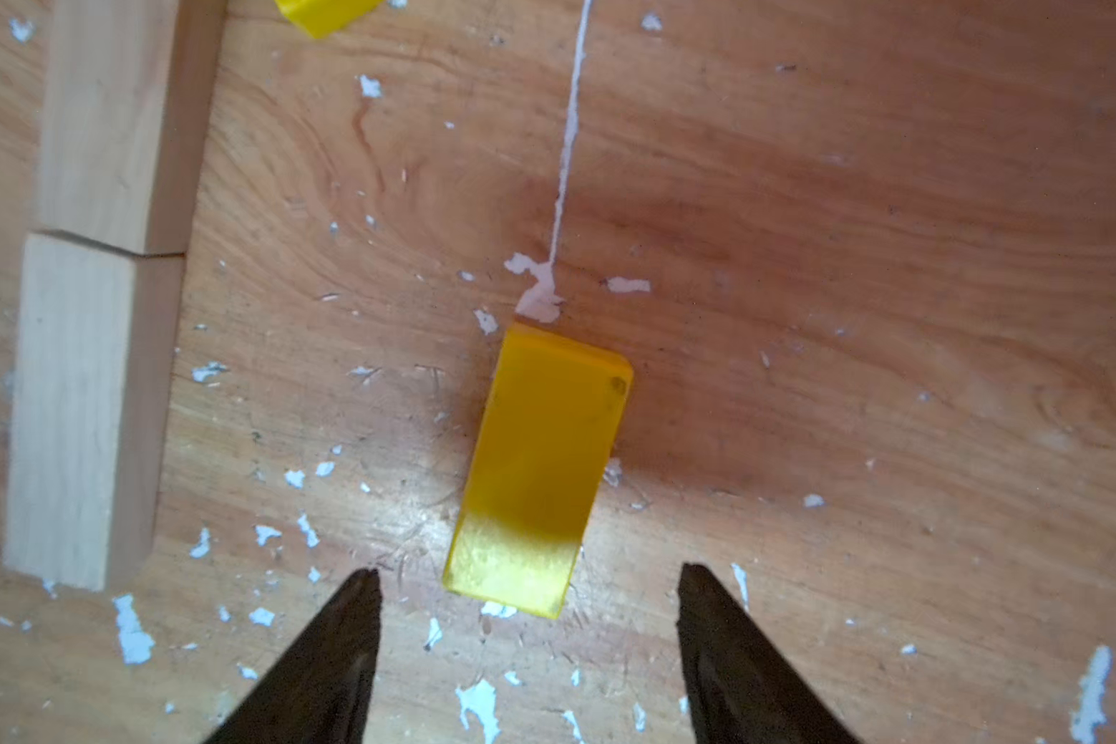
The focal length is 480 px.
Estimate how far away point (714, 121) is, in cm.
10.7
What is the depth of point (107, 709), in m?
0.136
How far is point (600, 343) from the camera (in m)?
0.115
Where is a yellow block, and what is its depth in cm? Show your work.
Pixel: (558, 394)
Endpoints: (474, 454), (596, 491)
Size in pixels = sqrt((596 - 474)^2 + (491 - 454)^2) = 127 px
Real size ≈ 2.8 cm
Distance = focal length * real size / size in pixels = 480 * 2.8 / 127 = 10.6 cm
